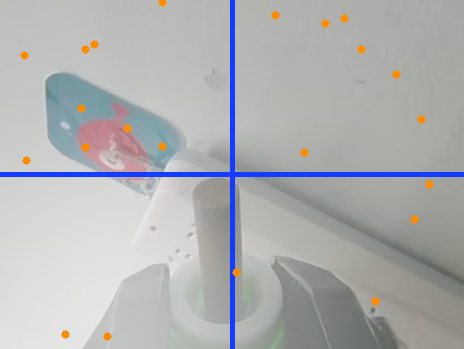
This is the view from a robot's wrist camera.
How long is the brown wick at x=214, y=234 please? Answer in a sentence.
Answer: The longest visible dimension of the brown wick at x=214, y=234 is 1.0 inches.
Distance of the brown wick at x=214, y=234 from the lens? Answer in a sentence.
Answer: Looking through the camera, the brown wick at x=214, y=234 is about 3.1 inches away.
